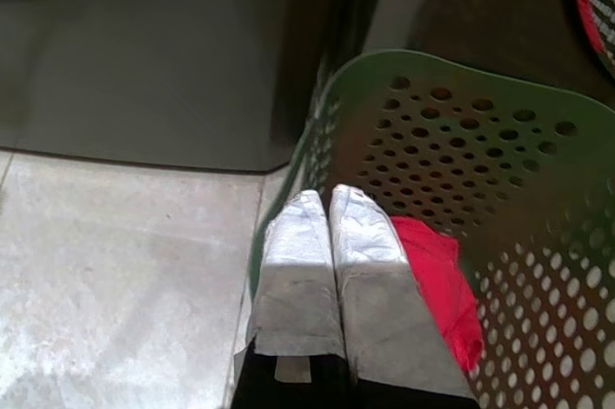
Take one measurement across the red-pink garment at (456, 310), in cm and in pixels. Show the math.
True span ≈ 18.7 cm
Edges: (419, 220), (478, 362)
Span in the image = sqrt((478 - 419)^2 + (362 - 220)^2) = 154 px
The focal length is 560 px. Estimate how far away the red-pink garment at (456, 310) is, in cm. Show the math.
Depth = focal length * true span / span in the image = 560 * 18.7 / 154 = 68.0 cm
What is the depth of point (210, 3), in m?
0.486
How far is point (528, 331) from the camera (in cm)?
60.0
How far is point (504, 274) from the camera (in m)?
0.675
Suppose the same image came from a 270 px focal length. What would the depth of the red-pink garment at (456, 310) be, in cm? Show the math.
Depth = focal length * true span / span in the image = 270 * 18.7 / 154 = 32.8 cm
